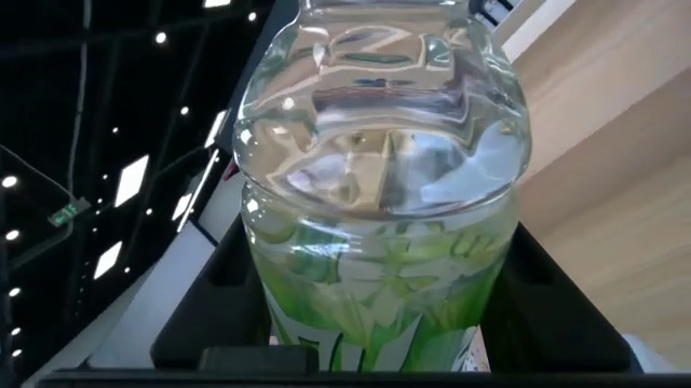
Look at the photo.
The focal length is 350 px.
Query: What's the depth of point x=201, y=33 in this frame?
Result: It's roughly 3.153 metres from the lens.
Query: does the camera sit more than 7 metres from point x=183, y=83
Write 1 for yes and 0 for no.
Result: 0
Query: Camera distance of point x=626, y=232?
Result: It's about 0.350 metres away.
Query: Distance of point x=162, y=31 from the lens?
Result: About 2.884 metres.
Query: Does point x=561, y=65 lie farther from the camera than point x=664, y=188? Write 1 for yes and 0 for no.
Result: 1
